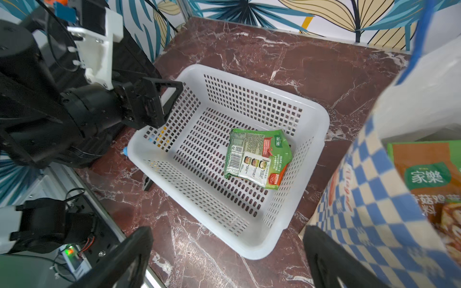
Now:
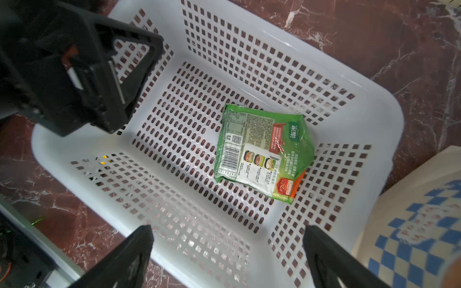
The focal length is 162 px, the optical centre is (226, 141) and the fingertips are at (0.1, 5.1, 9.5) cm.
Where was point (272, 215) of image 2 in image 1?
[266, 201]
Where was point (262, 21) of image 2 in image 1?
[247, 80]
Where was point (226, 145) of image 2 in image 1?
[231, 152]
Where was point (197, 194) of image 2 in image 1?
[213, 189]
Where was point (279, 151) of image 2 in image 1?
[269, 155]
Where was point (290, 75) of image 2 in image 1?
[270, 106]
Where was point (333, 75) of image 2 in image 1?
[291, 101]
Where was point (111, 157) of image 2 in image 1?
[161, 163]
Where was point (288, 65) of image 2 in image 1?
[267, 100]
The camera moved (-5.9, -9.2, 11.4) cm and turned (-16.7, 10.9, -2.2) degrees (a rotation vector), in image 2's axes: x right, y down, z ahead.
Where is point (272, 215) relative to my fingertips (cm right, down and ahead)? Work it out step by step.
Match in image 1: (266, 201)
Lens distortion: small
Corrected for the turn = (266, 201) rotated by (16.7, -10.9, 2.2) degrees = (232, 151)
Disparity in y = 151 - 215 = -64 px
Pixels from centre = 151 - 141 = 10 px
Depth = (focal length × move down - pixels from centre × move ahead) / disparity = (162 × (-9.2) - 10 × 11.4) / (-64) = (-1490.4 - 114) / (-64) = -1604.4 / (-64) = 25.1 cm
Right of the camera ≈ 7.1 cm
Down from the camera ≈ 10.7 cm
From the fingertips = (right, down, depth) - fingertips = (7.1, 10.7, 25.1) - (0.1, 5.1, 9.5) = (7.0, 5.6, 15.6) cm
Between the fingers? no
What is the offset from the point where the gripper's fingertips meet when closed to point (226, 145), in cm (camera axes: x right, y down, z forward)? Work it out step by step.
Match in image 1: (231, 152)
Lens distortion: small
Corrected for the turn = (231, 152) rotated by (16.7, -10.9, 2.2) degrees = (200, 103)
Disparity in y = 103 - 145 = -42 px
Pixels from centre = 103 - 141 = -38 px
Depth = (focal length × move down - pixels from centre × move ahead) / disparity = (162 × (-9.2) - (-38) × 11.4) / (-42) = (-1490.4 - (-433.2)) / (-42) = -1057.2 / (-42) = 25.2 cm
Right of the camera = (x - centre x) × depth / focal length = (226 - 226) × 25.2 / 162 = 0.0 cm
Down from the camera = (y - centre y) × depth / focal length = (145 - 141) × 25.2 / 162 = 0.6 cm
From the fingertips = (right, down, depth) - fingertips = (0.0, 0.6, 25.2) - (0.1, 5.1, 9.5) = (-0.1, -4.5, 15.7) cm
Between the fingers? no
